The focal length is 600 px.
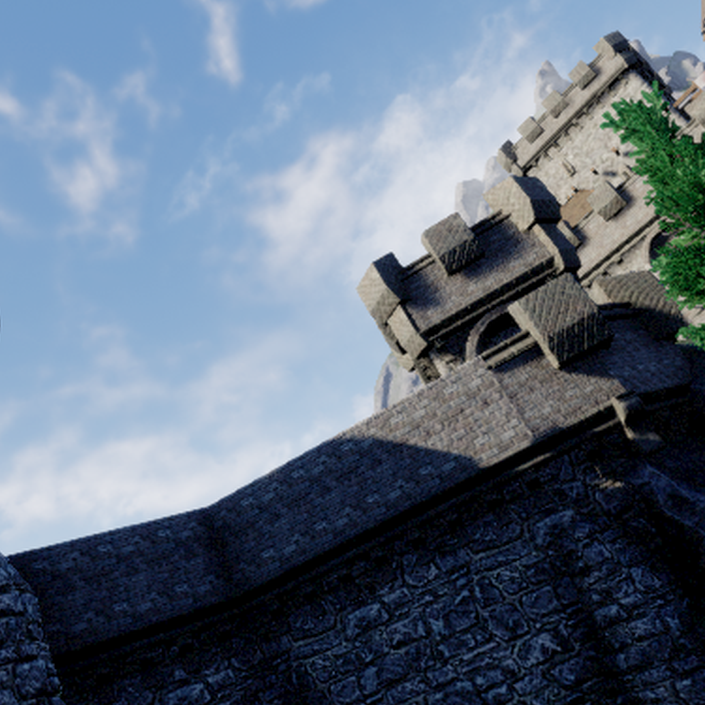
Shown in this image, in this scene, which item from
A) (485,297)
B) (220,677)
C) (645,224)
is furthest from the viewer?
(645,224)

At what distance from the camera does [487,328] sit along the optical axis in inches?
812

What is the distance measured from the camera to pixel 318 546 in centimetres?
1461

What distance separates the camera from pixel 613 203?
36.6 meters

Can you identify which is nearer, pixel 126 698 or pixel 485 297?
pixel 126 698

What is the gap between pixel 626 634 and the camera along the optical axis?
475 inches

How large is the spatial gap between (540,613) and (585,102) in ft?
156

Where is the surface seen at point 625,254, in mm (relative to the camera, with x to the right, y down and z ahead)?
(15173, -5263, 36723)

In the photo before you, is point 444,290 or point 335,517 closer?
point 335,517

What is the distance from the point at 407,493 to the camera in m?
14.5

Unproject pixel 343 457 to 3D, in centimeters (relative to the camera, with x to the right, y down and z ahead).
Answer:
(-30, 277, 1533)

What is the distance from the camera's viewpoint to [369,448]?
15240 mm

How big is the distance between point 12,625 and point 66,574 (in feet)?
10.3

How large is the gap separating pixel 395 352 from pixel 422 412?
37.8 ft

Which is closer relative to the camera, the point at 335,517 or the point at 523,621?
the point at 523,621

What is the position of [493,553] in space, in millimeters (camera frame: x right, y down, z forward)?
(3205, 4727, 13992)

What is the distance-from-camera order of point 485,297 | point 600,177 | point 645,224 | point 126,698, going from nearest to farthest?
point 126,698, point 485,297, point 645,224, point 600,177

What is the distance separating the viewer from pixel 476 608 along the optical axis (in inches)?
537

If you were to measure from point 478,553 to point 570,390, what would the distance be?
4.36 meters

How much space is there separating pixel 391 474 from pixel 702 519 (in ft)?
21.0

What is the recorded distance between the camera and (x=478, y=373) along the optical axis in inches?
599

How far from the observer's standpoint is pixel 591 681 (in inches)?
494

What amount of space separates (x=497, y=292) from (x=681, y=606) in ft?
36.2
